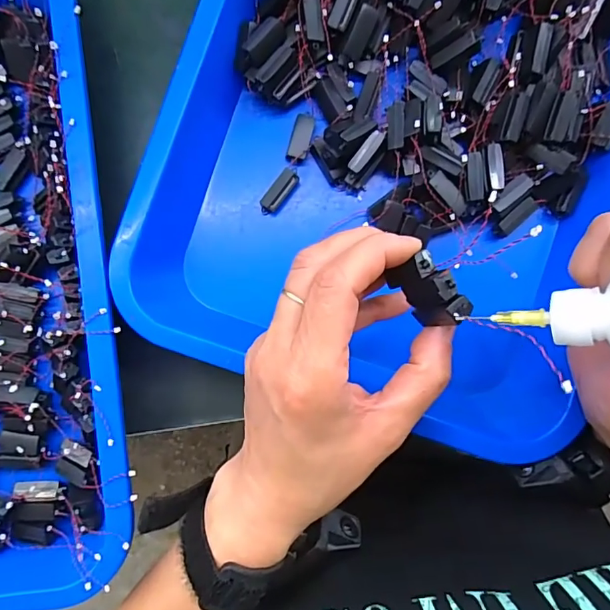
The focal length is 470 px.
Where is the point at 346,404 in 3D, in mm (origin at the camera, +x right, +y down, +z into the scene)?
(17, 41, 192)

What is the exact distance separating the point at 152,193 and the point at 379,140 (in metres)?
0.132

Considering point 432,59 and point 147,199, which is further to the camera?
point 432,59

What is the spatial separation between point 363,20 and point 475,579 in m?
0.311

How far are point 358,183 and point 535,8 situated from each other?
0.146 m

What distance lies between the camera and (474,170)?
0.872 feet

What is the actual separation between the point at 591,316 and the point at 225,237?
0.672 ft

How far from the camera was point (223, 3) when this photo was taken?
25.6 centimetres

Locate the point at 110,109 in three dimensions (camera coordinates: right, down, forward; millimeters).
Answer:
(-127, -127, 298)

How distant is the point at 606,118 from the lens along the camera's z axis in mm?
273

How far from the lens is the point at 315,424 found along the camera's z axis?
7.46 inches

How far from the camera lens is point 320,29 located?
0.894ft

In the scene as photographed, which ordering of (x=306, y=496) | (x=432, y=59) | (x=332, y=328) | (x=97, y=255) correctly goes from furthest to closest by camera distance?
(x=432, y=59)
(x=97, y=255)
(x=306, y=496)
(x=332, y=328)

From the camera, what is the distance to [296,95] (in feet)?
0.945

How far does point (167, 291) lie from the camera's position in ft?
0.909

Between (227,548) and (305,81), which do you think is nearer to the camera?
(227,548)

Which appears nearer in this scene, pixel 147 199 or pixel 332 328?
pixel 332 328

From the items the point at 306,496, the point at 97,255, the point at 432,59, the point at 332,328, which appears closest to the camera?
the point at 332,328

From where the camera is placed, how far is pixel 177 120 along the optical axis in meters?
0.255

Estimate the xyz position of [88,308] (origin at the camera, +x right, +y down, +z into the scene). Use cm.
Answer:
(-11.8, 0.2, 25.1)

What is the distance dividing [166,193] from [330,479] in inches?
6.90

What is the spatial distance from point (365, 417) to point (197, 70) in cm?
20.4

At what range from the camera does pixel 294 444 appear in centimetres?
19.4
